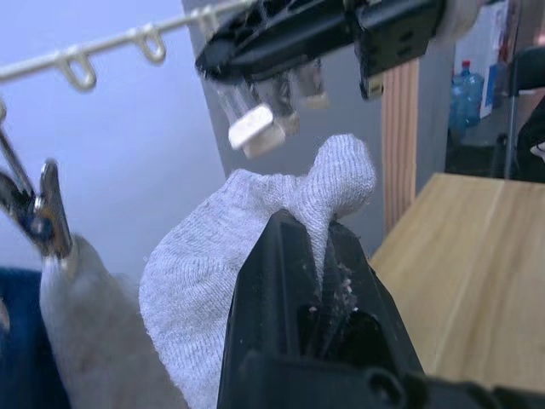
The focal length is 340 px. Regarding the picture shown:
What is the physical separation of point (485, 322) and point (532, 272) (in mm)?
83

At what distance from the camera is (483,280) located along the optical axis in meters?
0.345

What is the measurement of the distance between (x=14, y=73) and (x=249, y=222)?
4.38 inches

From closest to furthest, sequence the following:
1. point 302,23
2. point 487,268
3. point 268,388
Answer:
point 268,388
point 302,23
point 487,268

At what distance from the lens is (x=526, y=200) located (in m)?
0.419

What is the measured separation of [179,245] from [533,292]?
0.352m

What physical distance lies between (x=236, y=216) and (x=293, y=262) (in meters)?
0.053

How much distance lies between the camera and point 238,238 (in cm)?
10.8

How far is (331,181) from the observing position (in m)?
0.084

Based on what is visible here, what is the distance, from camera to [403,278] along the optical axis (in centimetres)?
38.4

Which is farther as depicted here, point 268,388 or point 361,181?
point 361,181

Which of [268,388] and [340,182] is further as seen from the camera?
[340,182]

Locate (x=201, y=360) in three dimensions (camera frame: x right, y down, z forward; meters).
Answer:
(-0.017, 0.040, 0.086)

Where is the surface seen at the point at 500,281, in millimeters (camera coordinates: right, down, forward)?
(237, 79, 336)

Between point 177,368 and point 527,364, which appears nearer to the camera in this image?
point 177,368

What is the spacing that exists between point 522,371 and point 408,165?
0.913 feet

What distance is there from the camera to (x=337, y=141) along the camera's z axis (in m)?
0.097

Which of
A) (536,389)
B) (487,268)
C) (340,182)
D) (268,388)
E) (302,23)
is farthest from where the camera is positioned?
(487,268)

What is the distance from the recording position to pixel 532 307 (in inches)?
11.79

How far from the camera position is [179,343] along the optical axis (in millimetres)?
90

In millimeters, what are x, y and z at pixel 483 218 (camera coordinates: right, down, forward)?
(275, 19, 424)

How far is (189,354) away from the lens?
0.088 m

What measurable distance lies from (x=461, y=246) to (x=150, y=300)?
0.401m
